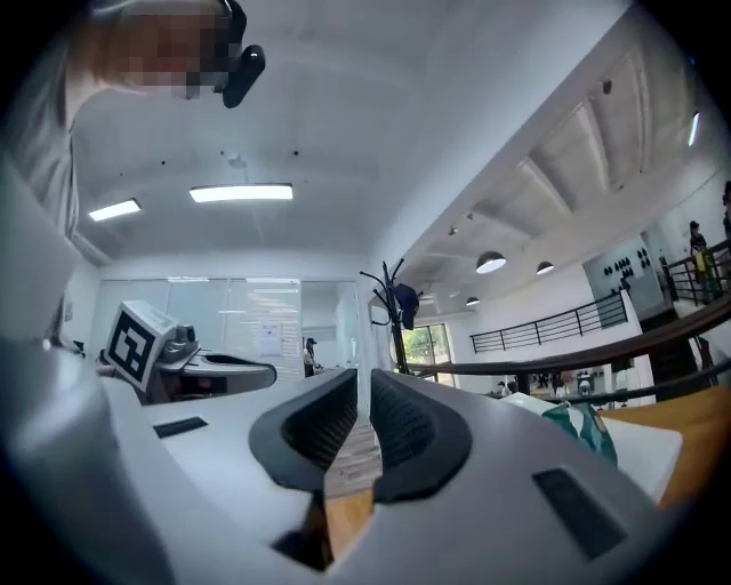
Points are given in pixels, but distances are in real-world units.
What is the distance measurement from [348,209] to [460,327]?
6658mm

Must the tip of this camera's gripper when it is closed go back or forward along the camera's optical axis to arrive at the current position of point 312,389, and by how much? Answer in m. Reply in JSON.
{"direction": "back", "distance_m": 0.031}

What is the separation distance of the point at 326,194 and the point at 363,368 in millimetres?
2829

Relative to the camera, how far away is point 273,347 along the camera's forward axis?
83.32 inches

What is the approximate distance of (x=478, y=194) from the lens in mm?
1047

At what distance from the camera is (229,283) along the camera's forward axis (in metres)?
2.176

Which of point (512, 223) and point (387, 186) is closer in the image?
point (387, 186)

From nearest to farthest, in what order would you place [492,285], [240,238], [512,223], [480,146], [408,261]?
[480,146]
[408,261]
[240,238]
[512,223]
[492,285]

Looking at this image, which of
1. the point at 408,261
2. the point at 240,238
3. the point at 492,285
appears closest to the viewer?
the point at 408,261

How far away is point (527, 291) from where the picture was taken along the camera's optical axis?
4421 millimetres

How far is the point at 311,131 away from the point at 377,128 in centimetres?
84.6

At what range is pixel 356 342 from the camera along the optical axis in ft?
8.993

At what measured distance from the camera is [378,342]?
1.052m

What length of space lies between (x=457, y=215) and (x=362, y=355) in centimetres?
221.5

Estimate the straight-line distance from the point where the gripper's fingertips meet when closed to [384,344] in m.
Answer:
0.965

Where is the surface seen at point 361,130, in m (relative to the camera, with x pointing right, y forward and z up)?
(-0.071, 1.755, 2.012)

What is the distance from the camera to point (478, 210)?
3128mm

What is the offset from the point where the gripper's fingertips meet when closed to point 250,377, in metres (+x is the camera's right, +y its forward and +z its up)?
(-0.123, 0.052, -0.048)

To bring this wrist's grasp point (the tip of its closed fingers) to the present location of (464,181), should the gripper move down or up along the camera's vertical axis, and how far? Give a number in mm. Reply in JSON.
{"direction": "up", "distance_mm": 806}

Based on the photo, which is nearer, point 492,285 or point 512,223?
point 512,223

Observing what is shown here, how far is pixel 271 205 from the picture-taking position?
97.29 inches

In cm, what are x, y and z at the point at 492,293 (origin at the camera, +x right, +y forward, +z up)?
(470.3, 560.2, -20.6)

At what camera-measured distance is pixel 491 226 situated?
3.597m

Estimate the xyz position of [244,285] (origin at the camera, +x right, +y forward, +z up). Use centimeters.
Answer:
(-182.4, 226.0, 3.8)

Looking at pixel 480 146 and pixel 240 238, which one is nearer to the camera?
pixel 480 146

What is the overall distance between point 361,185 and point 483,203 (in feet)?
8.433

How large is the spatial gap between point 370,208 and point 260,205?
71.66 inches
